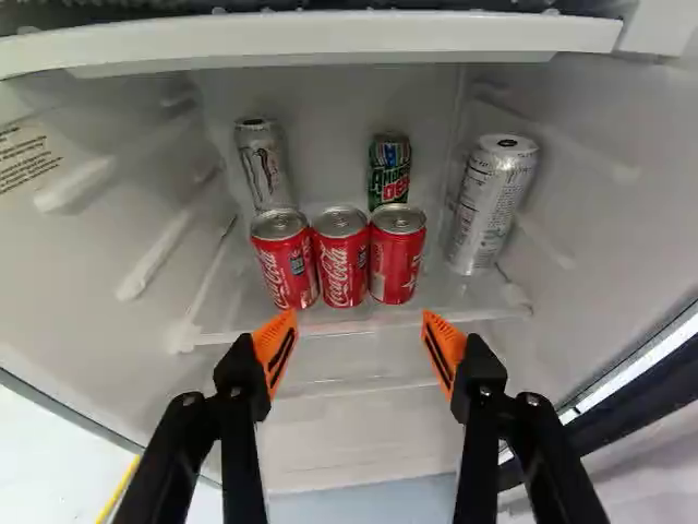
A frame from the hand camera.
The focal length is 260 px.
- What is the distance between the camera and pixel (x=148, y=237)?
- Depth: 9.8 in.
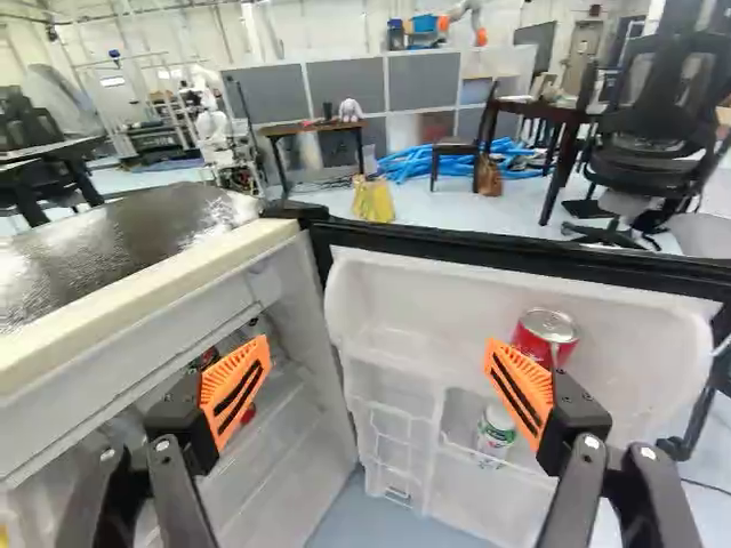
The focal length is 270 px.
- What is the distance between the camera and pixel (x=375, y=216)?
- Depth: 87.3 in.
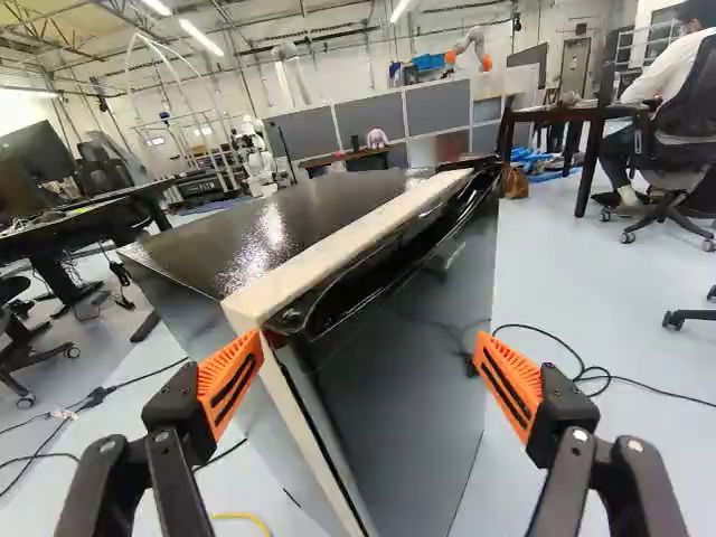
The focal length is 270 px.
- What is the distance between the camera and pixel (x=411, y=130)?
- Depth: 133.3 in.
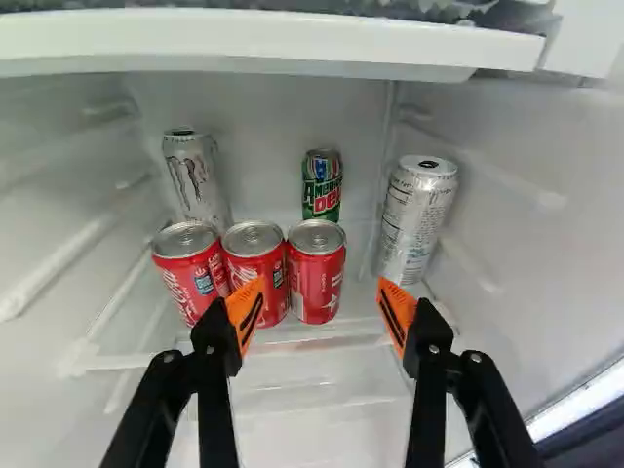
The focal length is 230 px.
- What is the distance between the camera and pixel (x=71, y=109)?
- Depth: 8.8 in.
